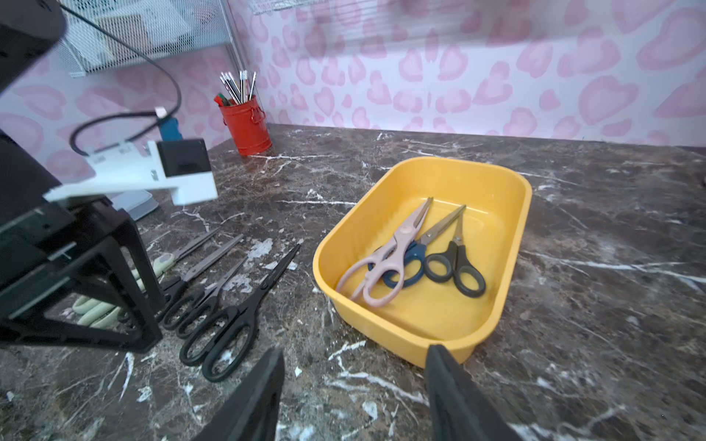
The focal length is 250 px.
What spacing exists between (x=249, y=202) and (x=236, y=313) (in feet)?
0.788

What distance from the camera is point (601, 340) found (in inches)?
8.21

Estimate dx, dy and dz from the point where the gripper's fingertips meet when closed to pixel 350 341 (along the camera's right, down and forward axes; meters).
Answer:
(0.000, 0.060, 0.146)

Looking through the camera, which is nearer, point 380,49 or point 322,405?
point 322,405

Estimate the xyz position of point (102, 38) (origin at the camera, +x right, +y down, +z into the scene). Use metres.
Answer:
(-0.478, -0.328, 0.475)

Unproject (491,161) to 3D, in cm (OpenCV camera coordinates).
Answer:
(25.3, -9.8, 44.1)

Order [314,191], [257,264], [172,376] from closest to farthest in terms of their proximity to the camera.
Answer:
[172,376] < [257,264] < [314,191]

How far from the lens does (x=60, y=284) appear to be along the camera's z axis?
0.453ft

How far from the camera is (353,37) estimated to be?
58.7 centimetres

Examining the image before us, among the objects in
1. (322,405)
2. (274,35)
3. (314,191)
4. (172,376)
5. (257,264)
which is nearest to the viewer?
(322,405)

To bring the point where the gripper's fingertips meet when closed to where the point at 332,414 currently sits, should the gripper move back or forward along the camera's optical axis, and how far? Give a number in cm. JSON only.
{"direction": "forward", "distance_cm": 10.5}

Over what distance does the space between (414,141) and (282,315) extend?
17.38 inches

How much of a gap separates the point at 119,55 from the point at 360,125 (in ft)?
1.778

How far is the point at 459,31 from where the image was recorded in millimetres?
482

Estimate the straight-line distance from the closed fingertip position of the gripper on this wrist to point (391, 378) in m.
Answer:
0.144

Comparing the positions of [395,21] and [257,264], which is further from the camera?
[395,21]

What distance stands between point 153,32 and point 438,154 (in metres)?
0.657

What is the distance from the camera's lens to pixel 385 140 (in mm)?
583

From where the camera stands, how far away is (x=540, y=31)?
42.6cm

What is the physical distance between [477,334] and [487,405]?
11.0cm

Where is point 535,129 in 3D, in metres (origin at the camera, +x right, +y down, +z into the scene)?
(0.379, -0.174, 0.505)

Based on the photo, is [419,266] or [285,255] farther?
[285,255]

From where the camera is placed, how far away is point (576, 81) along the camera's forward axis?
0.437 meters

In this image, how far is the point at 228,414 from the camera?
0.227ft

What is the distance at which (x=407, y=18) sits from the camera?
1.685 ft

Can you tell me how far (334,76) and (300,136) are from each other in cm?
17.3

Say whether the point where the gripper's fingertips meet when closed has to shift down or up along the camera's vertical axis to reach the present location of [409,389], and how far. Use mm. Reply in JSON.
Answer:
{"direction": "down", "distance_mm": 80}
